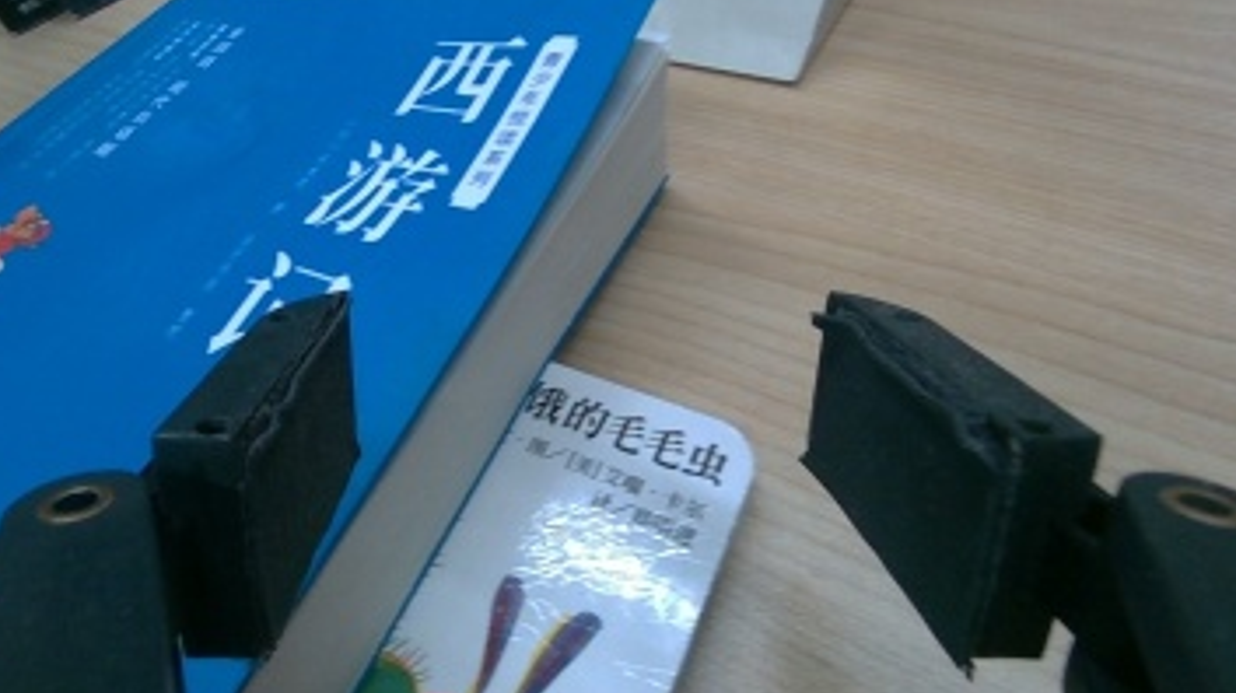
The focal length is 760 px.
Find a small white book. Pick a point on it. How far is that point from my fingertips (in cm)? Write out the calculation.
Where the fingertips would meet: at (580, 337), depth: about 11.2 cm
Small white book: at (568, 572), depth: about 13.4 cm
Forward = object depth - fingertip depth = 13.4 - 11.2 = 2.2 cm
Right of the fingertips: about 0.0 cm
Down from the fingertips: about 4.3 cm
Total distance = sqrt(forward^2 + right^2 + down^2) = sqrt(2.2^2 + 0.0^2 + 4.3^2) = 4.8 cm
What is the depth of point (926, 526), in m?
0.071
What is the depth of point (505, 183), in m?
0.140
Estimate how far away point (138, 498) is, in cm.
6.2
